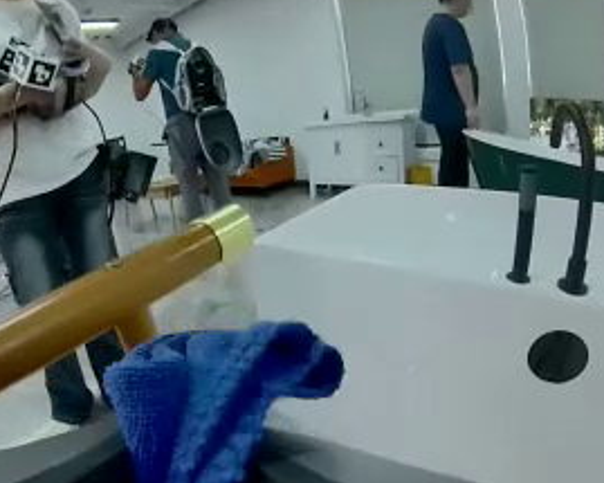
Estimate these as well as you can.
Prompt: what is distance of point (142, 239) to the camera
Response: 2858 millimeters

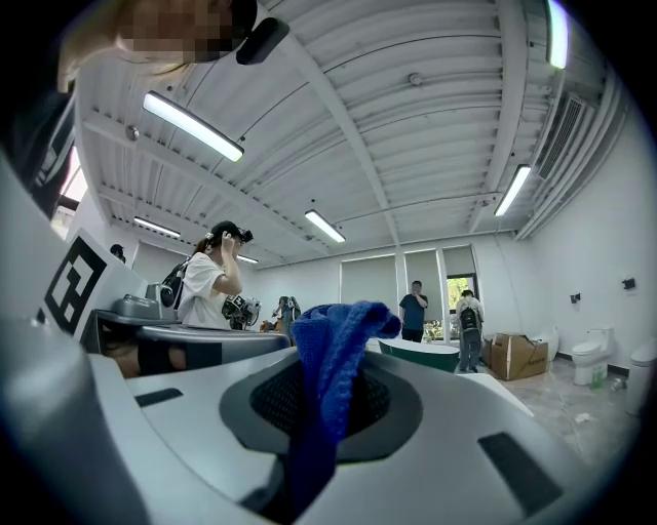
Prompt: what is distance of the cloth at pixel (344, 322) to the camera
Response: 79 millimeters

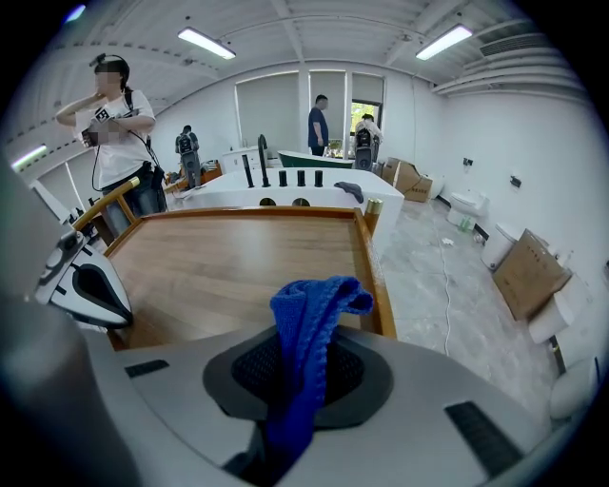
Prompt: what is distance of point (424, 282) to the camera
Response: 915 millimeters

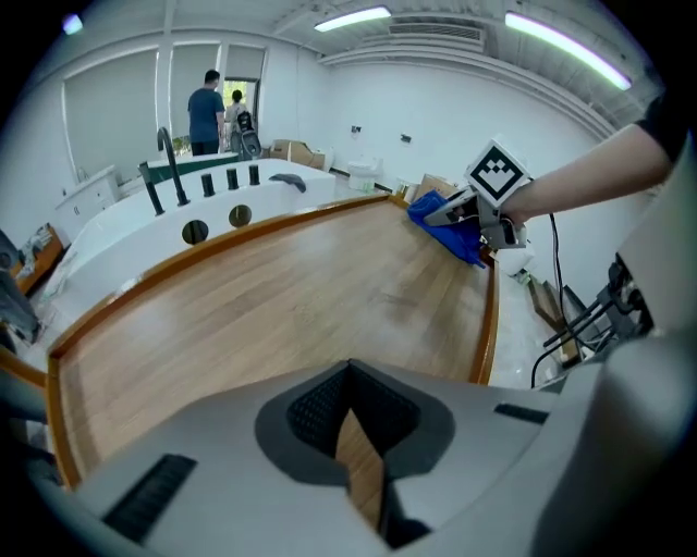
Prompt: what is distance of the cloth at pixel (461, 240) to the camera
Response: 257 millimeters

